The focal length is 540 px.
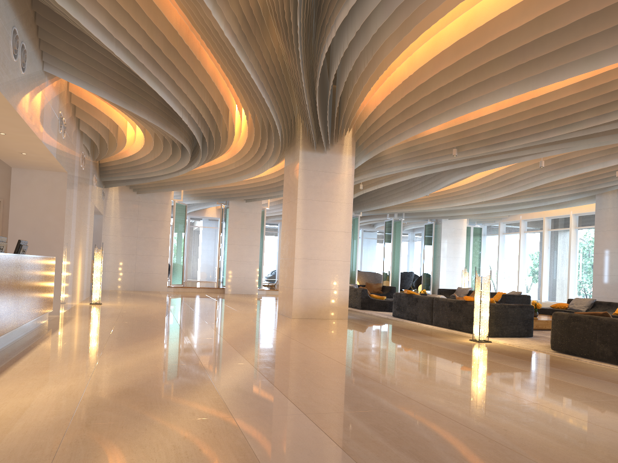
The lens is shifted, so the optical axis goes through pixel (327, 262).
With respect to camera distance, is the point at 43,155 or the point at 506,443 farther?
the point at 43,155

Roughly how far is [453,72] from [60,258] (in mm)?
7455

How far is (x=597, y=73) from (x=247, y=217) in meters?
14.7

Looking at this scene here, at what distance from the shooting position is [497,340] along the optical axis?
863cm

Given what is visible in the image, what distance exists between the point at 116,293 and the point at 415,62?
518 inches

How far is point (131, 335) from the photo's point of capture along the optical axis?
7.43 meters

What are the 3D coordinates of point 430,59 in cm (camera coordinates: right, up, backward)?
(138, 272, -720)

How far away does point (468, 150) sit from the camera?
1094 cm

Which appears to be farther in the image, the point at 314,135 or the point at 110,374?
the point at 314,135

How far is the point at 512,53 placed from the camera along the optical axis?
6.72 m

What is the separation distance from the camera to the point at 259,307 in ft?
45.2

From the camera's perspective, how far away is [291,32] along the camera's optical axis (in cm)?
634

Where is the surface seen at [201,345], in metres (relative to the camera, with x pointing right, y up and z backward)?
(-1.60, -1.06, -6.77)

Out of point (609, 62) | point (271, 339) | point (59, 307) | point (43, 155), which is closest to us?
point (609, 62)

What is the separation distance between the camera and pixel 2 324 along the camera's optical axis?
570 cm

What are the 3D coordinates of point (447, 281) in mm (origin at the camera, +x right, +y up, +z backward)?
(5229, -850, -23328)

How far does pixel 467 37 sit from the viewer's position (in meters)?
6.79

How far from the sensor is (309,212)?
11.3 meters

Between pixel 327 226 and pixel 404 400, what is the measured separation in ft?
24.1

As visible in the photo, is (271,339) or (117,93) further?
(117,93)

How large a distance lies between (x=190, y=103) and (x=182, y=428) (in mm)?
7026

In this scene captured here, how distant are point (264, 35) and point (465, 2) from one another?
2398mm

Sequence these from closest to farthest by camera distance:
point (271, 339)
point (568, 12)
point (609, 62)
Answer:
1. point (568, 12)
2. point (609, 62)
3. point (271, 339)
